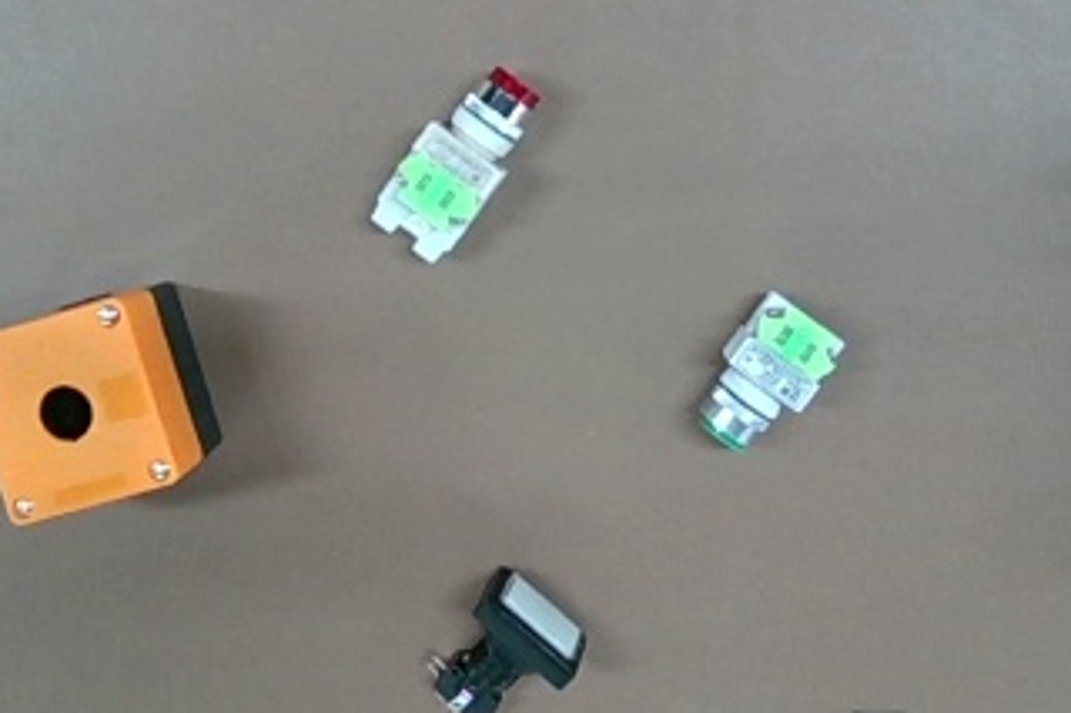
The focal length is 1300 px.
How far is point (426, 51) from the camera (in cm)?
54.8
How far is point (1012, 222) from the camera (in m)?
0.549
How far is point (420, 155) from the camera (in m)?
0.529
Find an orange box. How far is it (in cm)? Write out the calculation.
Position in the image: (95, 413)
Edges: (62, 312), (119, 501)
Apparent span = sqrt((119 - 62)^2 + (501 - 312)^2) = 197 px
Real span: about 7.6 cm
Distance = focal length * real span / apparent span = 1300 * 7.6 / 197 = 50.2 cm
